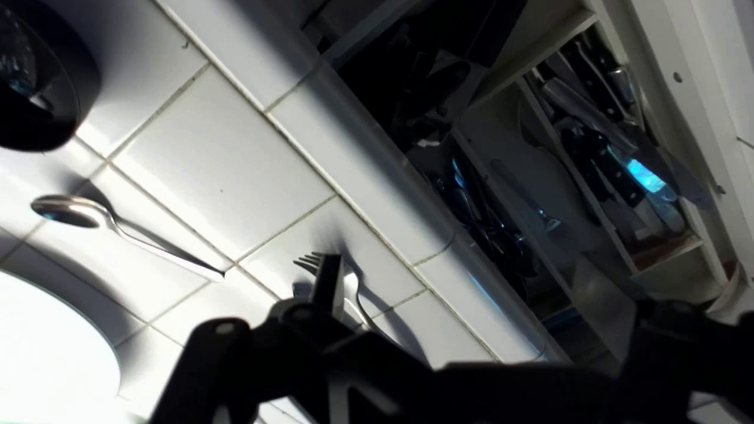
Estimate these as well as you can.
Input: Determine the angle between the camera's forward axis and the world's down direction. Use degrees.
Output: 33
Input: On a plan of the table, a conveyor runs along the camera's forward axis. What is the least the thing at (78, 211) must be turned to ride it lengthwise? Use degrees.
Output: 48
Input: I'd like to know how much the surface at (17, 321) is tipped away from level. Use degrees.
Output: 2
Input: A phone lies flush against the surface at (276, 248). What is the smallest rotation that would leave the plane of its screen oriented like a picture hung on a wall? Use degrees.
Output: 90
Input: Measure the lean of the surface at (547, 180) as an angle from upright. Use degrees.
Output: 82
